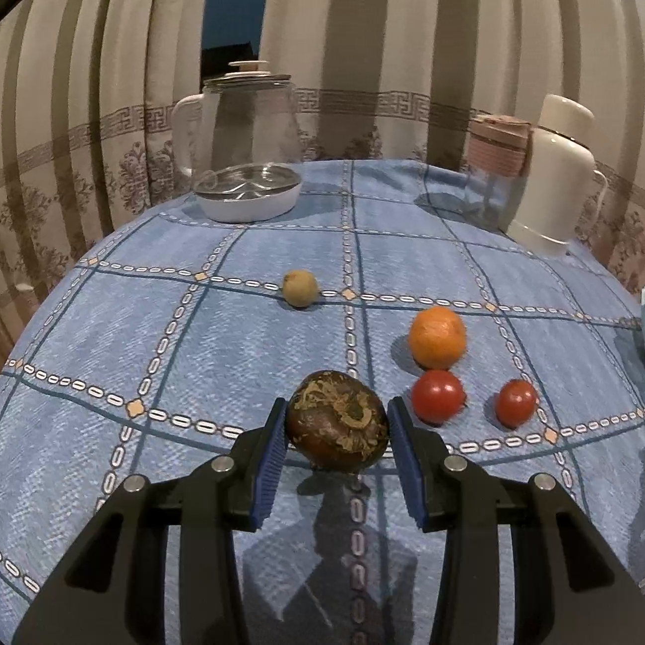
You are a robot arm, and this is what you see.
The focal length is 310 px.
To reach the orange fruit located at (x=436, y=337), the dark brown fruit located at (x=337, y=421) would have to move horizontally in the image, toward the right.
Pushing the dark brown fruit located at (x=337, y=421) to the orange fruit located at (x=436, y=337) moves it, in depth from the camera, farther
